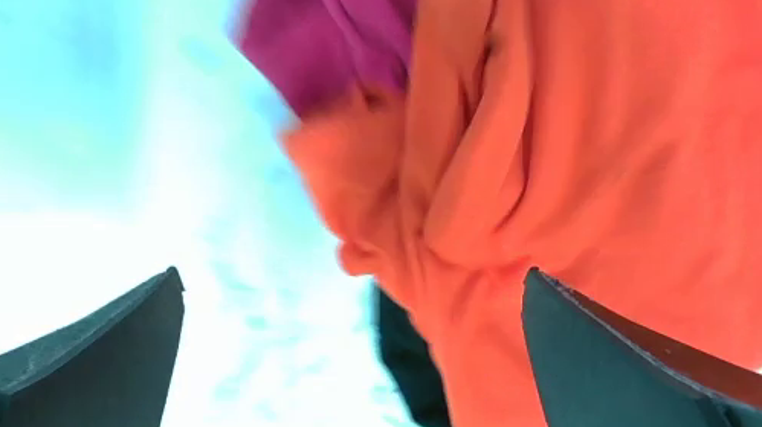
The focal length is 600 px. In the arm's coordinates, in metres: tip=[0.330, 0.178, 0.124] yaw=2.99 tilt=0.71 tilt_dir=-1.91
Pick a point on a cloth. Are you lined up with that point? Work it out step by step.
Cloth: pixel (622, 118)
Spot straight below the gripper: (320, 224)
Gap right in the picture ≈ 0.107 m
Gap up in the picture ≈ 0.040 m
Picture right, in the arm's axes = (cos(yaw), sin(yaw)) = (cos(2.99), sin(2.99)) = (-0.989, 0.151)
Picture up, in the arm's axes = (-sin(yaw), cos(yaw)) = (-0.151, -0.989)
Move = gap right · picture right + gap up · picture up = 0.107 · (-0.989, 0.151) + 0.040 · (-0.151, -0.989) = (-0.112, -0.023) m
New position = tip + move = (0.330, 0.178) + (-0.112, -0.023) = (0.218, 0.155) m
Length of the move = √((-0.112)² + (-0.023)²) = 0.114 m
Lined up (within 0.02 m)? 0.114 ≥ 0.02, so no
